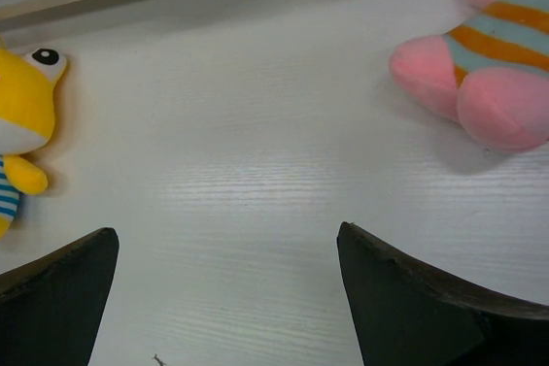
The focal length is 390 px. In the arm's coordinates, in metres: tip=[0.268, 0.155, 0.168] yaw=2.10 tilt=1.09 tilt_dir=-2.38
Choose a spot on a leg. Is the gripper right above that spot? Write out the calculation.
Leg: pixel (502, 100)
Where the gripper would land: (312, 241)
Gap right in the image ~ 0.108 m
Gap up in the image ~ 0.058 m
Image right, in the arm's axes = (cos(yaw), sin(yaw)) = (cos(2.10), sin(2.10)) = (-0.505, 0.863)
Image up, in the arm's axes = (-sin(yaw), cos(yaw)) = (-0.863, -0.505)
Move = gap right * image right + gap up * image up = 0.108 * (-0.505, 0.863) + 0.058 * (-0.863, -0.505) = (-0.105, 0.064) m
New position = tip + move = (0.268, 0.155) + (-0.105, 0.064) = (0.163, 0.219) m
Length of the move = sqrt((-0.105)**2 + 0.064**2) = 0.123 m
Lined up (within 0.02 m)? 0.123 >= 0.02, so no
